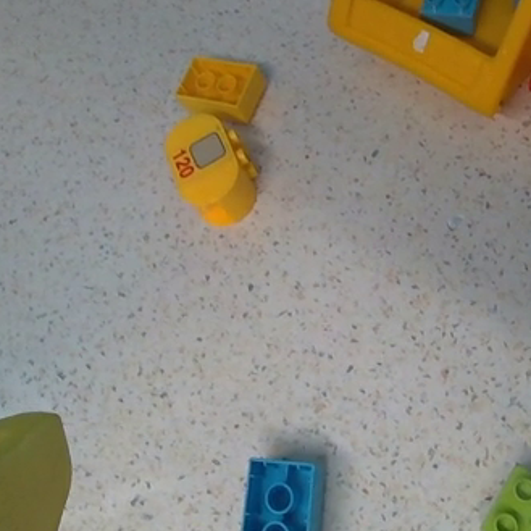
Input: Which direction, left or right in the image, do you nudge the small green brick near (523, 522) to move it farther from the flat brick near (218, 86)?
Output: right
Input: If a depth image from this camera shows near things brighter, would the small green brick near (523, 522) appear brighter than the flat brick near (218, 86)?
Output: yes
Input: As a shutter curtain closes across the frame starting from the right, which is hidden last, the small green brick near (523, 522) or the flat brick near (218, 86)?
Output: the flat brick
Input: Rebuilding this photo as paper cutout layers, should the small green brick near (523, 522) be placed in front of the flat brick near (218, 86)?
Output: yes
Input: In pixel coordinates with the origin at the top-left and y increasing downward, which has the larger y value: the flat brick near (218, 86) or the long blue brick near (280, 525)?
Output: the long blue brick
